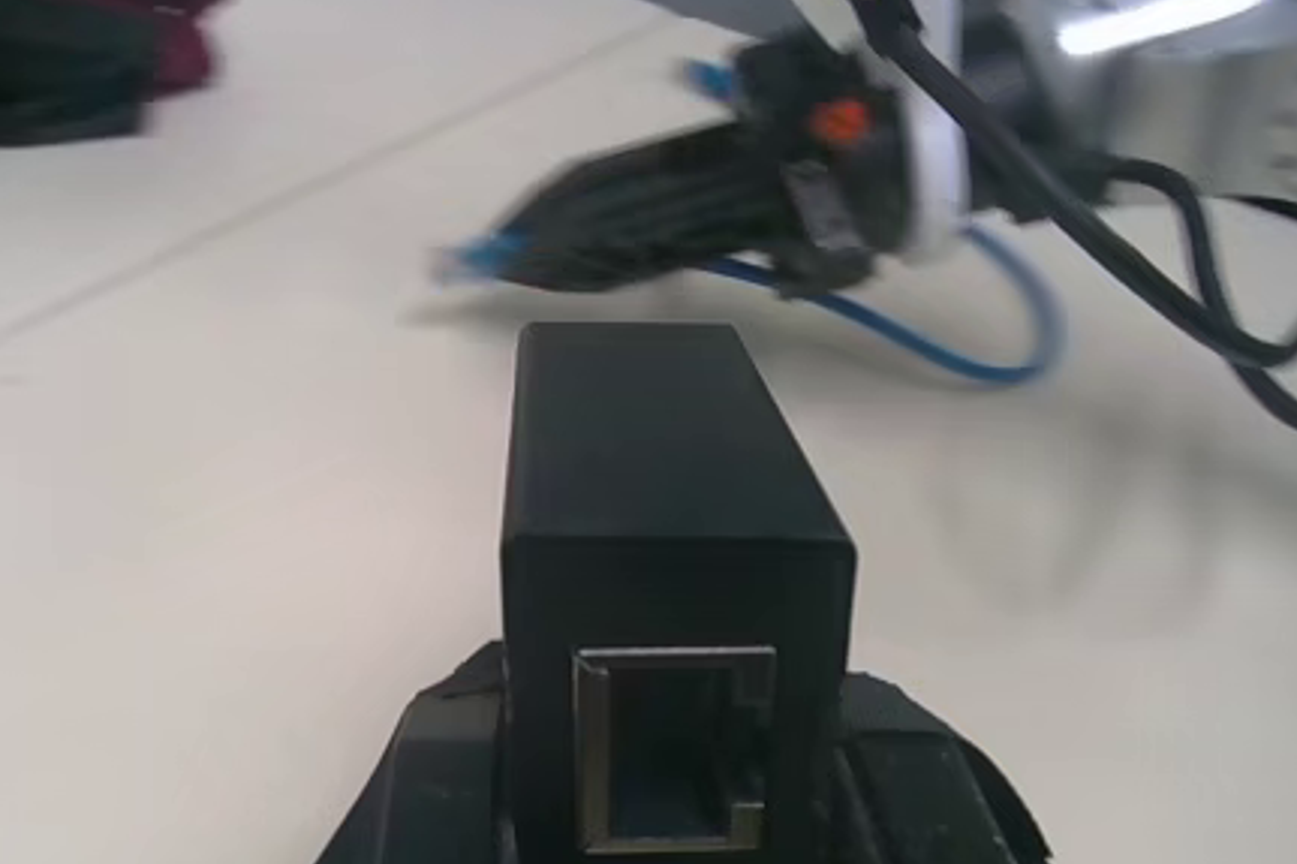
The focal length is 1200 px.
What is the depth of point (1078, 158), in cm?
28.9
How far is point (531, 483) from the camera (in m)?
0.076
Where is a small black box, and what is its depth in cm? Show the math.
Location: (675, 570)
Opposite edges: (510, 778), (826, 778)
Size in the image = 826 − 510 = 316 px
True size ≈ 1.9 cm
Distance = focal length × true size / size in the image = 1200 × 1.9 / 316 = 7.2 cm
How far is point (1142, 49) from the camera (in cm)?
27.9
